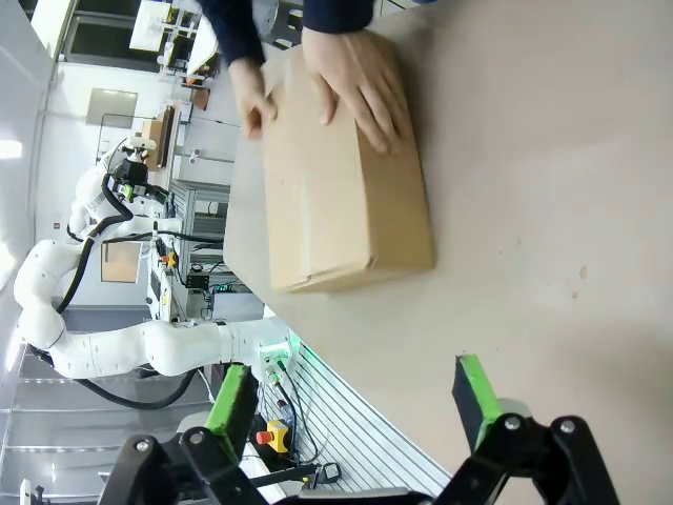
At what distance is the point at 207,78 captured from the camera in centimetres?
481.0

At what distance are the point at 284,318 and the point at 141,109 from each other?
551.6 centimetres

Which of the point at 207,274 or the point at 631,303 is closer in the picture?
the point at 631,303

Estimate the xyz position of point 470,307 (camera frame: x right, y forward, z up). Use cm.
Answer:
(14.8, 40.2, -5.1)

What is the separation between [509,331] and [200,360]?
29.18 inches

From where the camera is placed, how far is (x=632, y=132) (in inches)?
9.75

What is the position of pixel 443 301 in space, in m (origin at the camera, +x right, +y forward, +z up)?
(0.125, 0.435, -0.047)

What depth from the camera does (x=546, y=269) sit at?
1.073 feet

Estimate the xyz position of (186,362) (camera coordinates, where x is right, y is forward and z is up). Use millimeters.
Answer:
(-358, 835, -239)

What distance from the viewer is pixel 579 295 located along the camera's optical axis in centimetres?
29.7

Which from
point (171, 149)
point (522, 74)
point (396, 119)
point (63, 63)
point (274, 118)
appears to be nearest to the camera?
point (522, 74)

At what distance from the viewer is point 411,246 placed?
42.8 cm

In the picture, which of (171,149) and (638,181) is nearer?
(638,181)

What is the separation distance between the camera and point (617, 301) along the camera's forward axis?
0.871 ft

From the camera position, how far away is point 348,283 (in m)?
0.513

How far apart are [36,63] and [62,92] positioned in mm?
793

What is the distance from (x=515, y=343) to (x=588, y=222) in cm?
14.1

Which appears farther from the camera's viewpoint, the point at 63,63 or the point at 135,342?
the point at 63,63

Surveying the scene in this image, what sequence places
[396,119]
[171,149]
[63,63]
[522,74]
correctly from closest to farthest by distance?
[522,74]
[396,119]
[171,149]
[63,63]

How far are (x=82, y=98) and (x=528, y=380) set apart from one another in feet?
19.893

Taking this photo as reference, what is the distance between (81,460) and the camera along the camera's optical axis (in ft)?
8.148

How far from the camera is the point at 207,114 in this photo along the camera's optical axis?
464.2 centimetres
